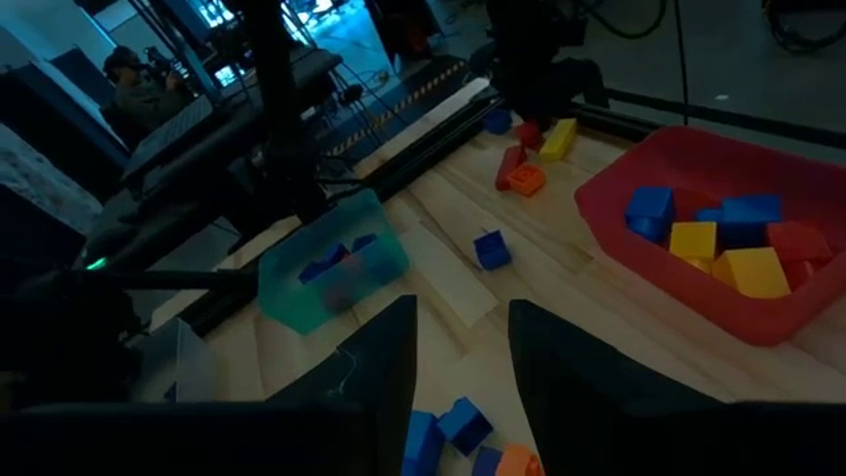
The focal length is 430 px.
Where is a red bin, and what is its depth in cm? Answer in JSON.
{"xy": [685, 159], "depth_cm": 40.2}
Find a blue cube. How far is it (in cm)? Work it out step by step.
Position in the image: (465, 427)
Edges: (449, 412), (480, 442)
Size in pixels = √((480 − 449)² + (442 − 412)²) = 43 px
Physical size ≈ 3.5 cm
Depth = focal length × physical size / size in pixels = 430 × 3.5 / 43 = 35.0 cm
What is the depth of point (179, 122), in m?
1.04
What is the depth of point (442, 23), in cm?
390.5
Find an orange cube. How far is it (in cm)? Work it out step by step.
Position in the image: (526, 179)
Edges: (513, 190), (540, 169)
Size in pixels = √((540 − 513)² + (190 − 169)²) = 34 px
Physical size ≈ 4.1 cm
Depth = focal length × physical size / size in pixels = 430 × 4.1 / 34 = 51.9 cm
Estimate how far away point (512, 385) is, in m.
0.36
